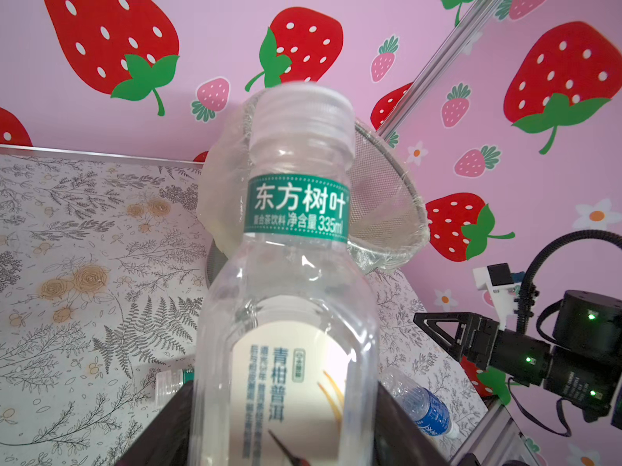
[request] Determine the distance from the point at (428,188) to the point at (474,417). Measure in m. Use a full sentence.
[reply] The actual distance between the point at (428,188) and the point at (474,417) is close to 0.522 m.
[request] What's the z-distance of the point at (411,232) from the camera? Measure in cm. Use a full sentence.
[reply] The point at (411,232) has a depth from the camera of 34.3 cm.
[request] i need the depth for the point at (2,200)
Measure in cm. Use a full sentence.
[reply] In this image, the depth of the point at (2,200) is roughly 34.1 cm.
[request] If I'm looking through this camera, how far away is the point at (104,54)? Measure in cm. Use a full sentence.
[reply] Relative to the camera, the point at (104,54) sits at a depth of 37.8 cm.
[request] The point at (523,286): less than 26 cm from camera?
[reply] No.
